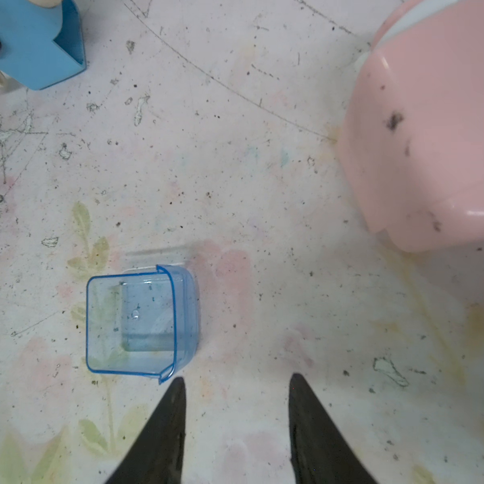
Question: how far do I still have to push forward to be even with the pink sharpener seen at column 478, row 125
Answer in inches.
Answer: 0.7 in

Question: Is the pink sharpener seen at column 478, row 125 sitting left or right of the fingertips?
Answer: Right

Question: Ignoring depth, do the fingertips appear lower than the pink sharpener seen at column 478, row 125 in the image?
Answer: Yes

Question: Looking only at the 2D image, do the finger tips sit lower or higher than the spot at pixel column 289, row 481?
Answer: Higher

